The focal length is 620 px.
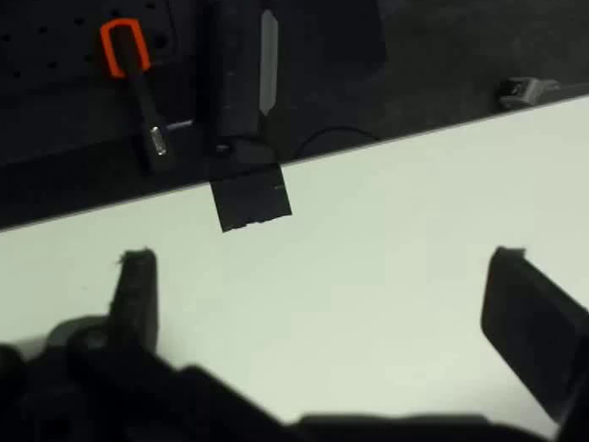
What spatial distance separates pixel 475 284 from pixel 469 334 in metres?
0.04

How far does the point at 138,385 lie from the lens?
0.09m

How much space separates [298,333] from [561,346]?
1.024 ft

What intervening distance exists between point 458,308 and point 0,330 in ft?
1.05

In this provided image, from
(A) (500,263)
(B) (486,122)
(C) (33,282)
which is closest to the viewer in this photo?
(A) (500,263)

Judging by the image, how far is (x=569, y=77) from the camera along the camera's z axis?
136.8cm

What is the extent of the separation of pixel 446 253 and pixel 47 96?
0.30 m

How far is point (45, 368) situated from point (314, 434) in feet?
0.17

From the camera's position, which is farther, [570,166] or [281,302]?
[570,166]

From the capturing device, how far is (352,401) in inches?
17.99

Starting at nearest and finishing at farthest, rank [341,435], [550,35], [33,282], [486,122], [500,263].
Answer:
[341,435] → [500,263] → [33,282] → [486,122] → [550,35]

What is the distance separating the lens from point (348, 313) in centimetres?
45.1

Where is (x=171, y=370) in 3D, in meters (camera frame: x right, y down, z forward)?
(-0.020, 0.024, 0.099)

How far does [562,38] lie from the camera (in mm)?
1353

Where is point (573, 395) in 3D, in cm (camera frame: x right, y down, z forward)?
(4.1, 2.6, 10.1)

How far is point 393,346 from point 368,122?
0.84 metres

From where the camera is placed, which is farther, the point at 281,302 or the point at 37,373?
the point at 281,302

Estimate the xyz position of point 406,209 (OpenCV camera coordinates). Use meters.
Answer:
(0.077, -0.009, 0.456)

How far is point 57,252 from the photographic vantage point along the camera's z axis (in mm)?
389

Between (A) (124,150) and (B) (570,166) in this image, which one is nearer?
(A) (124,150)

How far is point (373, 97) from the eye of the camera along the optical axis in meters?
1.25

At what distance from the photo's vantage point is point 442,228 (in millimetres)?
465

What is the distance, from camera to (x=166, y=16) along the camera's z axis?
0.42m
